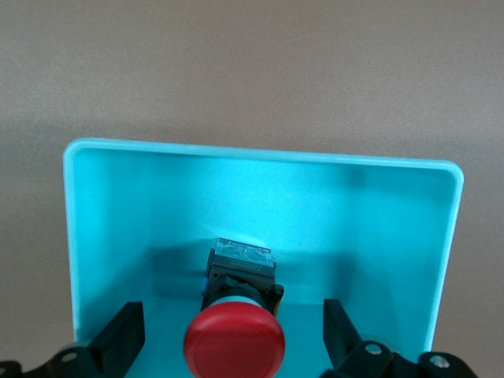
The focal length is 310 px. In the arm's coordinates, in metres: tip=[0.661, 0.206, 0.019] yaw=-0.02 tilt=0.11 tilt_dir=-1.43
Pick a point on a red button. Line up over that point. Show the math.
Red button: pixel (235, 339)
Spot straight below the gripper: (235, 307)
Error right in the picture ≈ 0.003 m
Error up in the picture ≈ 0.017 m, after correcting for the viewing angle (in raw pixels, the point is below the landing spot)
Picture right, in the arm's axes = (cos(yaw), sin(yaw)) = (cos(-0.02), sin(-0.02)) = (1.000, -0.020)
Picture up, in the arm's axes = (-sin(yaw), cos(yaw)) = (0.020, 1.000)
Move = error right * picture right + error up * picture up = 0.003 * (1.000, -0.020) + 0.017 * (0.020, 1.000) = (0.003, 0.017) m
Goal = tip + move = (0.661, 0.206) + (0.003, 0.017) = (0.664, 0.223) m
Length of the move = sqrt(0.003^2 + 0.017^2) = 0.017 m
Lined up already (within 0.02 m)? 0.017 < 0.02, so yes
